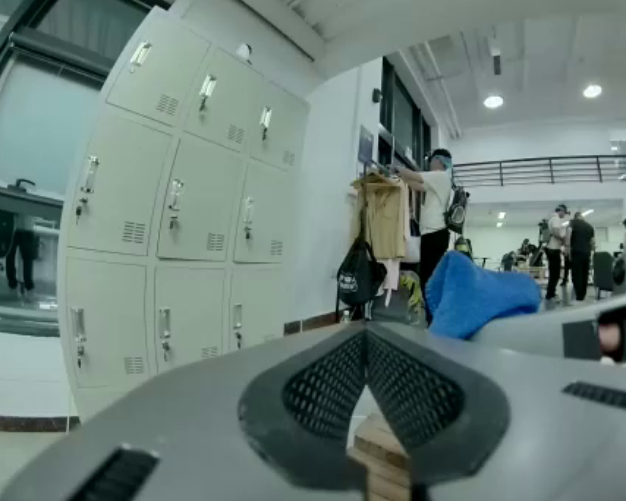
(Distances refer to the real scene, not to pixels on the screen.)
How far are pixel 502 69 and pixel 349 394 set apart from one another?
6.90 m

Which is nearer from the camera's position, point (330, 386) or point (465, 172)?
point (330, 386)

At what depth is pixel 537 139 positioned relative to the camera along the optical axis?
361.2 cm

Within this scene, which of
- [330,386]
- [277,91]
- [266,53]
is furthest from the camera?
[266,53]

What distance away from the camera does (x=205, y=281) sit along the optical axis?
849mm

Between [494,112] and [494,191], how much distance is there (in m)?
2.45

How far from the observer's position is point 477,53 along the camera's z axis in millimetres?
2872

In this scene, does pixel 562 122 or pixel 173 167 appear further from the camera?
pixel 562 122

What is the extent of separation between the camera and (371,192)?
6.158 ft

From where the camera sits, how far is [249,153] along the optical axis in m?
0.92

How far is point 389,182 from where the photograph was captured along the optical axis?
172.1 cm

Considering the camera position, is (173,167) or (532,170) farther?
(532,170)

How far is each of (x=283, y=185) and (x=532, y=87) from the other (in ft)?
23.86

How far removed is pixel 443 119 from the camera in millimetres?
4934

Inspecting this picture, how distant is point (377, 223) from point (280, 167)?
1.10 metres

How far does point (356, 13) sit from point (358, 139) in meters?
1.33

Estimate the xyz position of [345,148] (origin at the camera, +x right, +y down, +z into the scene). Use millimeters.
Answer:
(311, -1067, 2142)

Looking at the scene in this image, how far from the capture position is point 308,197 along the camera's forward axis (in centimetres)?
184.2

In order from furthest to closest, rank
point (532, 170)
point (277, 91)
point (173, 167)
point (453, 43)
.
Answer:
point (532, 170) > point (453, 43) > point (277, 91) > point (173, 167)

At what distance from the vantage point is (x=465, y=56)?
10.031 feet

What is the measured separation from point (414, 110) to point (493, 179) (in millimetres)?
3001

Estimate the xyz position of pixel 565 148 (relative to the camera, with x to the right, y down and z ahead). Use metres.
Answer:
(6.692, -2.518, 3.116)

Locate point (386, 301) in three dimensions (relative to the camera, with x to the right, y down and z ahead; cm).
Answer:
(59.5, 43.7, 178.4)
